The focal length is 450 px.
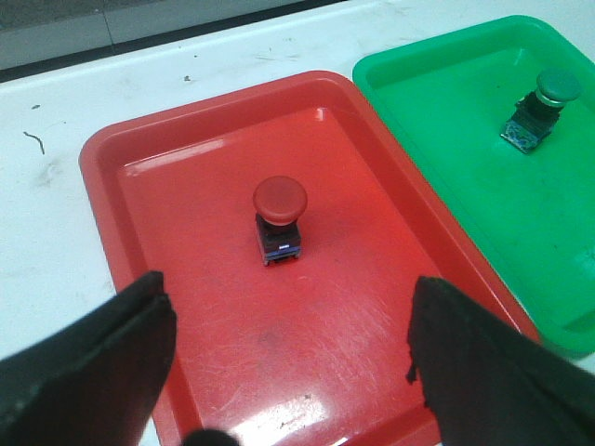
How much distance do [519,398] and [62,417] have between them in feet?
0.229

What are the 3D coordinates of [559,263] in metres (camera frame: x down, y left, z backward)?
(0.052, -0.220, -0.388)

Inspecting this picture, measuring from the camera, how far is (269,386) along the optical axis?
0.318 m

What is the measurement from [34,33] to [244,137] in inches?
8.89

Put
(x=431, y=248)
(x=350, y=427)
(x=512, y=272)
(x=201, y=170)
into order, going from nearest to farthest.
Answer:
(x=350, y=427), (x=512, y=272), (x=431, y=248), (x=201, y=170)

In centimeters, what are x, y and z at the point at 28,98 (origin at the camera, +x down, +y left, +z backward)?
(-10.2, 26.6, -45.4)

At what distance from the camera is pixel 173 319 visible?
0.344ft

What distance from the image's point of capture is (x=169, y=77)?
48.3cm

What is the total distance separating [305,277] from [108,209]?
0.537 ft

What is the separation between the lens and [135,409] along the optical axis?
3.54 inches

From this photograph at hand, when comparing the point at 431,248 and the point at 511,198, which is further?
the point at 511,198

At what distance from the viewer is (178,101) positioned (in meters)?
0.465

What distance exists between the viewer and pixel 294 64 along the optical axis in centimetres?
50.7

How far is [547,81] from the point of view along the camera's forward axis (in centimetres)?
44.2

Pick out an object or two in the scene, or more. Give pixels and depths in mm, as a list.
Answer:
- red button (278,219): 310 mm

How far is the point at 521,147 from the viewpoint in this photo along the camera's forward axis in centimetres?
45.4

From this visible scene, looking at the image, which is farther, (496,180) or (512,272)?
(496,180)

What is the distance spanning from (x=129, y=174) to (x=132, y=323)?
13.71 inches
